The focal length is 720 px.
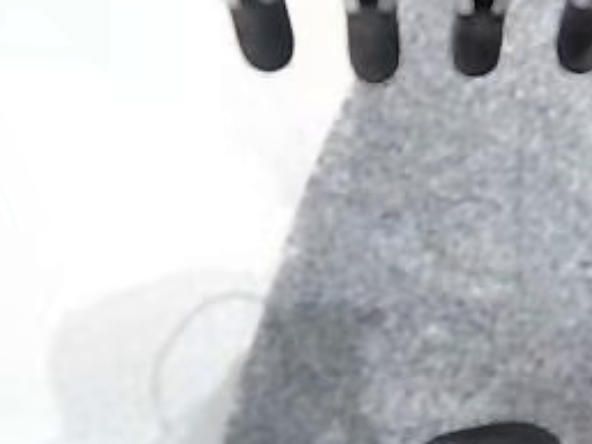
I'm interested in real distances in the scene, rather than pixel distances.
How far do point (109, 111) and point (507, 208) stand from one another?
14.48 inches

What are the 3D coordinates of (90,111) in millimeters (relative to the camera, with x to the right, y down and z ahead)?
(-179, -99, 694)

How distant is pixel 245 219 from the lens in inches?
25.21

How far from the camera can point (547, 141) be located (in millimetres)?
612

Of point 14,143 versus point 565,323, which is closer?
point 565,323

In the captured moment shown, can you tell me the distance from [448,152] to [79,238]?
0.33m

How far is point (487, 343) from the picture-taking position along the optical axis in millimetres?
571

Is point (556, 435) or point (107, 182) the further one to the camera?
point (107, 182)

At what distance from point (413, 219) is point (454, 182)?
50mm

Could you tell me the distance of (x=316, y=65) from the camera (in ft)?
2.20

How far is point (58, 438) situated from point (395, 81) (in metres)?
0.41

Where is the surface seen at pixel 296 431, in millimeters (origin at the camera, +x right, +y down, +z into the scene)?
(2, 166, 573)

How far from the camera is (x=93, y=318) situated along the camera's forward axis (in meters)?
0.64

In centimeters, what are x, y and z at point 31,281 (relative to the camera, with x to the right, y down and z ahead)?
(-21.7, 5.1, 65.7)

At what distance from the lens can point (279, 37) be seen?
157 mm

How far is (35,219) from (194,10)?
9.34 inches

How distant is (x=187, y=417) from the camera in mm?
600

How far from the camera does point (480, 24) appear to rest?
0.484ft

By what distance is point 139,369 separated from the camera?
61.9 centimetres

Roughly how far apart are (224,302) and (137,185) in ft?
0.44
